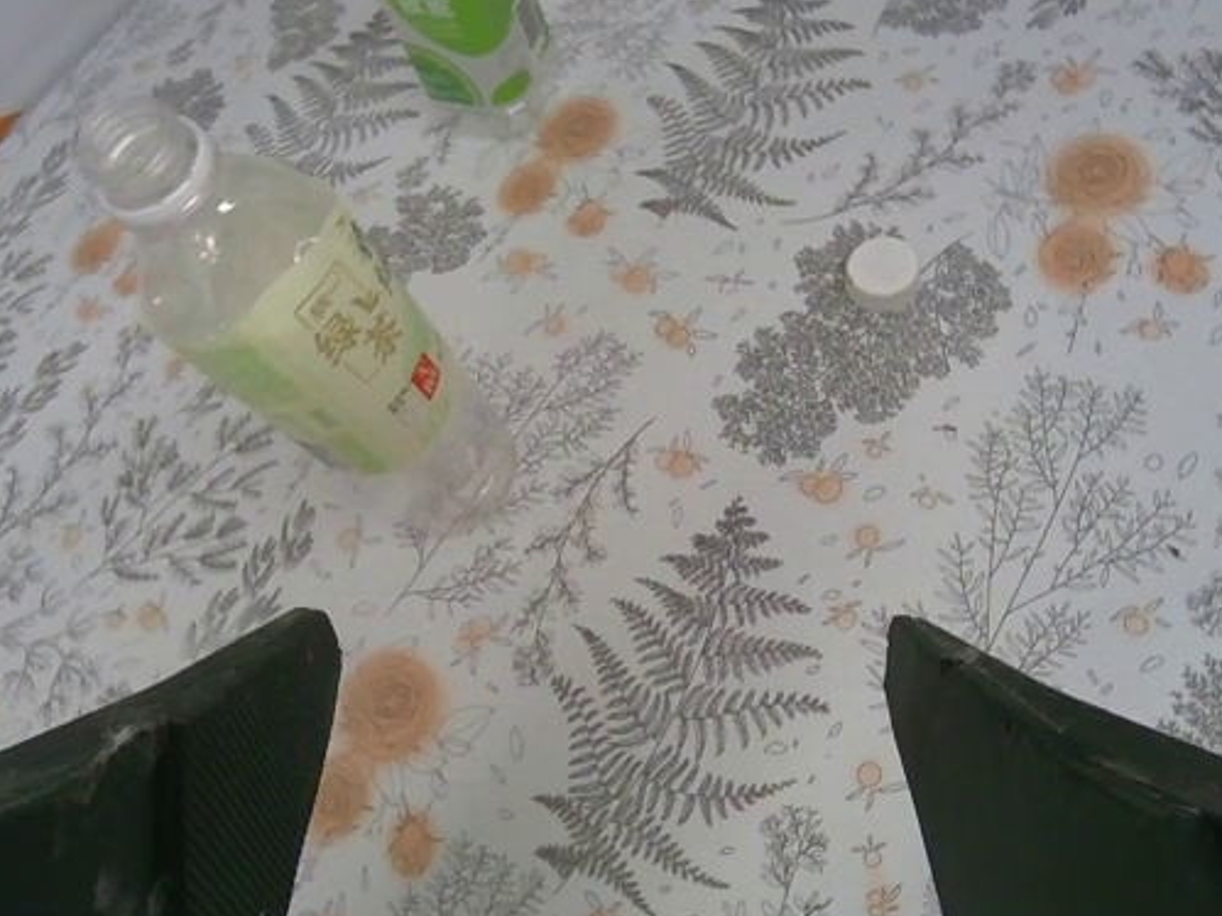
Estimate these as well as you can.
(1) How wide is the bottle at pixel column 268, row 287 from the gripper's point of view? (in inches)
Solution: About 2.5 in
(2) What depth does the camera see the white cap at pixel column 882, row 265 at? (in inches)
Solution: About 15.6 in
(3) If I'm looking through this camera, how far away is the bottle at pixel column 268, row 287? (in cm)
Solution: About 25.8 cm
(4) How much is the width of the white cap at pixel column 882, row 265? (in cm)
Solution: About 2.7 cm
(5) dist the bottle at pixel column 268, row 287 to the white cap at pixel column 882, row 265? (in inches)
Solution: About 9.9 in
